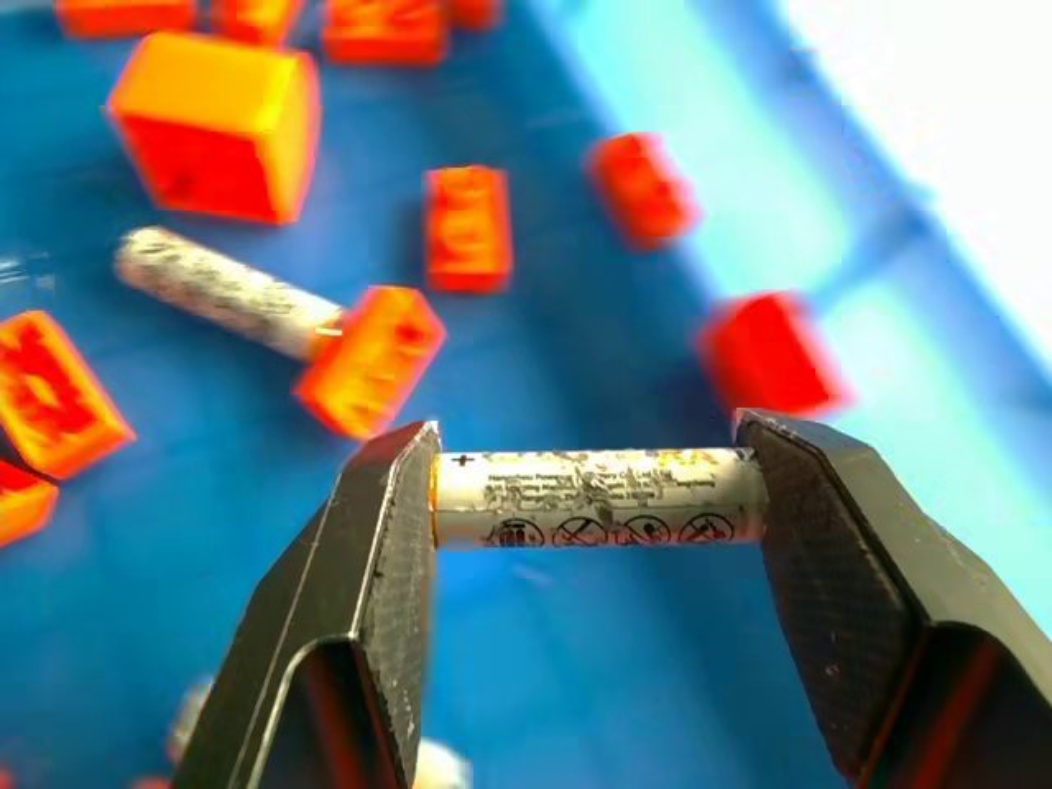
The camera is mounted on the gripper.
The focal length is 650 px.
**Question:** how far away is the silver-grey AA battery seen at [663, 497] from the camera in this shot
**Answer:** 9.1 cm.

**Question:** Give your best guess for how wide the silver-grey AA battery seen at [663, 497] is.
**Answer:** 1.3 cm.

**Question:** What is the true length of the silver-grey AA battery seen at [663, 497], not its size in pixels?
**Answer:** 4.7 cm.

